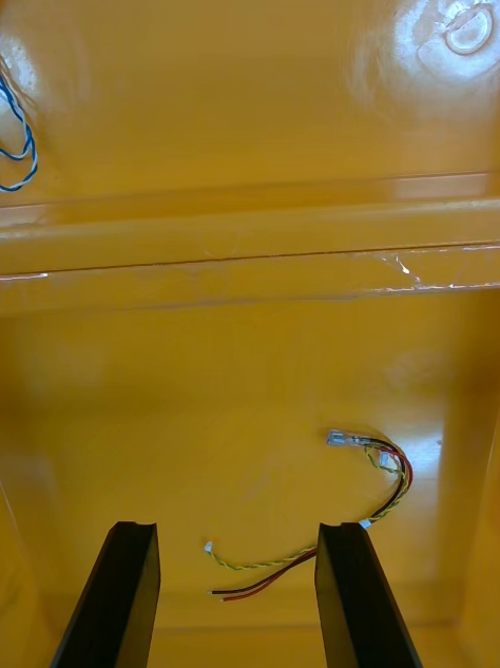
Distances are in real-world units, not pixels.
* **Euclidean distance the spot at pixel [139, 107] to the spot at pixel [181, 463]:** 191 mm
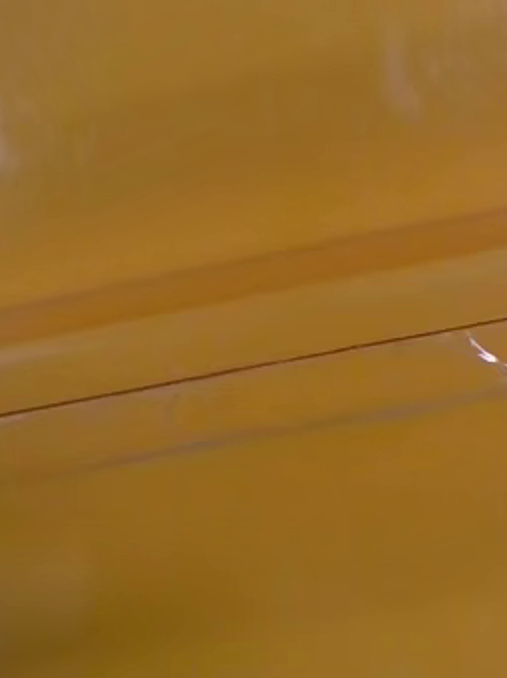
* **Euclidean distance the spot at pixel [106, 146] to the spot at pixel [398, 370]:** 114 mm
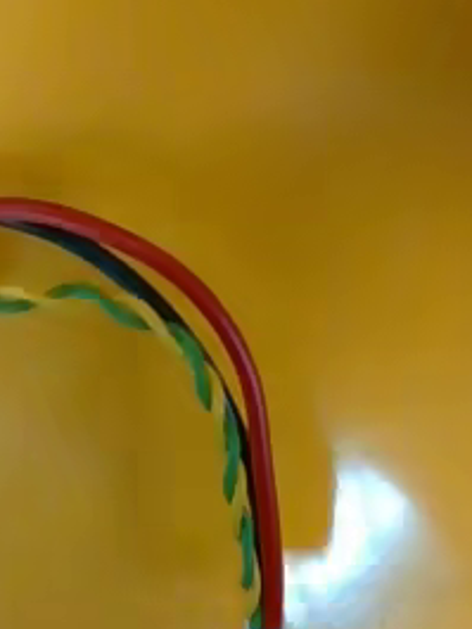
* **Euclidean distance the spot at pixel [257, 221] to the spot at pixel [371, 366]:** 22 mm
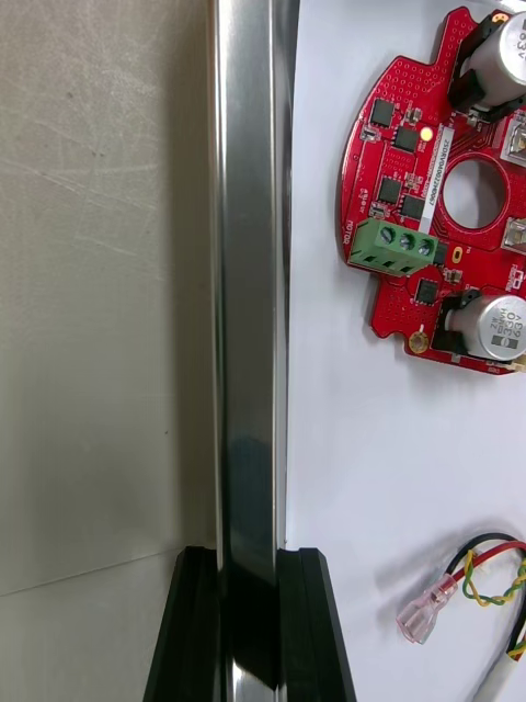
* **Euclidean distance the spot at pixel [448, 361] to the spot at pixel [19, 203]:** 115 mm
